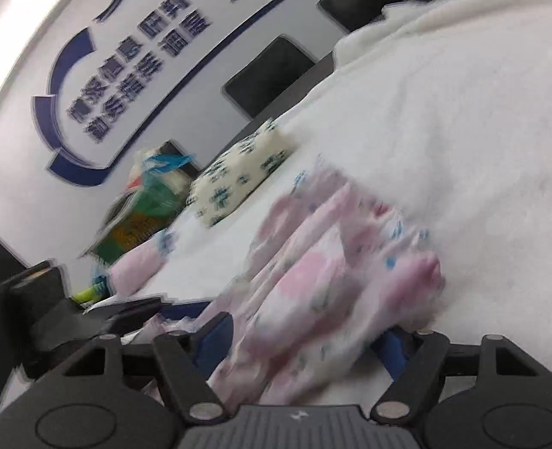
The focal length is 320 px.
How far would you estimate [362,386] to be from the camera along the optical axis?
0.11 metres

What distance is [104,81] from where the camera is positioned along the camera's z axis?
87.83 inches

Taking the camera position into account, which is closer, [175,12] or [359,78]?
[359,78]

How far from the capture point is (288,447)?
1.78 inches

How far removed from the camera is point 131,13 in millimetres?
2044

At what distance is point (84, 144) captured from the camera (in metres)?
2.40

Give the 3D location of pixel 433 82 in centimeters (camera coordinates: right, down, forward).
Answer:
(15.1, -14.2, 26.6)

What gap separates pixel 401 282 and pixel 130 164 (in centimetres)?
281.4

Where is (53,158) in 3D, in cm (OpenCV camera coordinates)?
(-203.9, -62.8, 237.5)

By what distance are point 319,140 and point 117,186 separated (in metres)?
2.67

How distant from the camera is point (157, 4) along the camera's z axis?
205.6 cm

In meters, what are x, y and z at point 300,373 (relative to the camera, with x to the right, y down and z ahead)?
(0.009, 0.061, 0.121)

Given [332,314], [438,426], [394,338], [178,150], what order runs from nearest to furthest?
[438,426], [394,338], [332,314], [178,150]

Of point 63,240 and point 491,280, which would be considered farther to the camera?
point 63,240

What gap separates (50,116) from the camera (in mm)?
2231

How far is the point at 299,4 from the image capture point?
7.268 feet

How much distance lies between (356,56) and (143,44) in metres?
2.36

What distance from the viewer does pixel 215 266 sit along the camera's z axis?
34.1cm

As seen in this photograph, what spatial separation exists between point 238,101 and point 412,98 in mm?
1485

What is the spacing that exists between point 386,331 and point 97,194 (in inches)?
118.02

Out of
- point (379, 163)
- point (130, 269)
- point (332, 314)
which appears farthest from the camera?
point (130, 269)

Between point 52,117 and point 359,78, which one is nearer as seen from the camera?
point 359,78

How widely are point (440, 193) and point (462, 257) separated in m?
0.05
